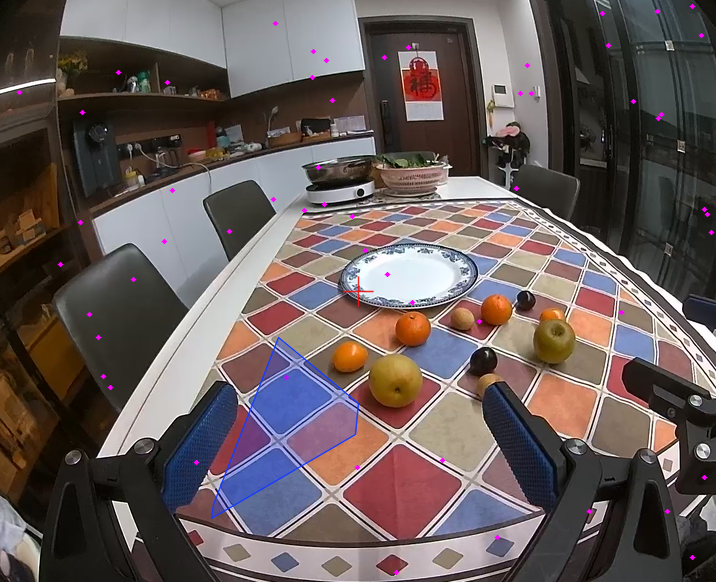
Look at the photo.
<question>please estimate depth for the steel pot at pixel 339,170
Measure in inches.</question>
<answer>36.7 in</answer>
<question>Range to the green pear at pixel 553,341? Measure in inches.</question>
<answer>9.8 in</answer>
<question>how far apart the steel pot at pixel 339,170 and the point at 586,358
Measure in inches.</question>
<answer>34.8 in</answer>
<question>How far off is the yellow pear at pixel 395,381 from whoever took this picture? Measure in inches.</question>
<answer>9.6 in</answer>
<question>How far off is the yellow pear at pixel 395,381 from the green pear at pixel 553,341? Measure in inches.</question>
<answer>6.6 in</answer>
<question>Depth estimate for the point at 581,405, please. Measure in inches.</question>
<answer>8.4 in</answer>
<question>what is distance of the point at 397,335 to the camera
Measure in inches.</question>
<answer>13.0 in</answer>
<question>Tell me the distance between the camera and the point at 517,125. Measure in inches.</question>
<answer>75.5 in</answer>
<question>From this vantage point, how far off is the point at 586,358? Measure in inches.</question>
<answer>10.3 in</answer>
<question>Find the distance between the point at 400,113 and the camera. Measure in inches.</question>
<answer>86.9 in</answer>
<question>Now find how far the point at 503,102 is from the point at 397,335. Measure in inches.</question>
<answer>101.4 in</answer>
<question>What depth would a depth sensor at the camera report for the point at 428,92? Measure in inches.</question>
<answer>82.8 in</answer>
